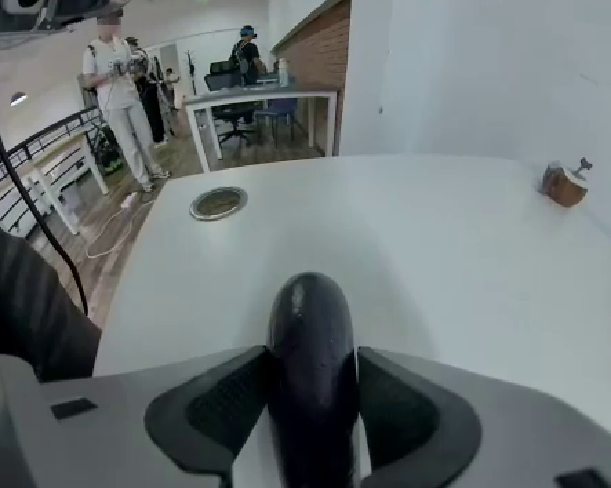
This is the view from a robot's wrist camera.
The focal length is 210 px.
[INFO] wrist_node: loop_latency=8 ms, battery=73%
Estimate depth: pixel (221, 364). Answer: 81 millimetres
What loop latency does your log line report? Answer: The log line reports a loop latency of 8 ms.
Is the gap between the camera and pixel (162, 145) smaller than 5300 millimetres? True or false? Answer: true
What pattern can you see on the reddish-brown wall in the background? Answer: It has a brick pattern made of rows of small rectangles.
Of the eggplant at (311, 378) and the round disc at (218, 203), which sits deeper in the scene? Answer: the round disc
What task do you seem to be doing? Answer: I seem to be picking up or moving a dark eggplant over a white table.
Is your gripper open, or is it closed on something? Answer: It looks closed around the dark object between its jaws.
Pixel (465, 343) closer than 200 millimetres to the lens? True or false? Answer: true
